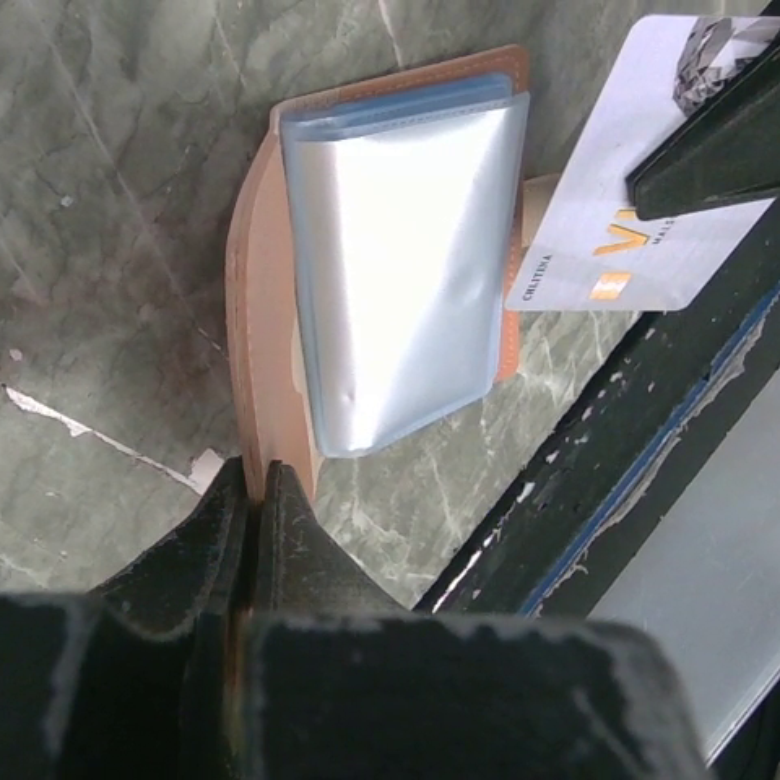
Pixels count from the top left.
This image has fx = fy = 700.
Query: Quick one: depth of the card holder near (403, 158)?
Result: 16.7 centimeters.
Query: how big is the card holder near (403, 158) lengthwise
Result: 9.4 centimeters.
